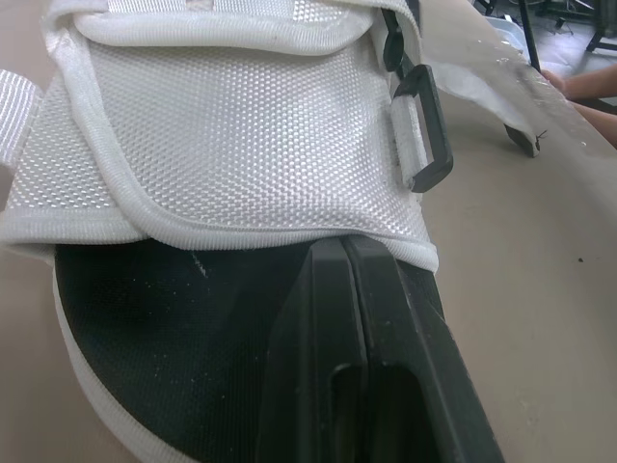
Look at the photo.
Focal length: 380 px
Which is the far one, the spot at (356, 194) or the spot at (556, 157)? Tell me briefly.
The farther one is the spot at (556, 157).
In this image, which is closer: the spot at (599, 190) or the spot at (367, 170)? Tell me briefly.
The spot at (367, 170).
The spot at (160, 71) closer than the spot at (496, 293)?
yes
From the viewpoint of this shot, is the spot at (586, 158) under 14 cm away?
no
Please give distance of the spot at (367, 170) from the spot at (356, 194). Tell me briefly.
Straight line: 1.1 cm.
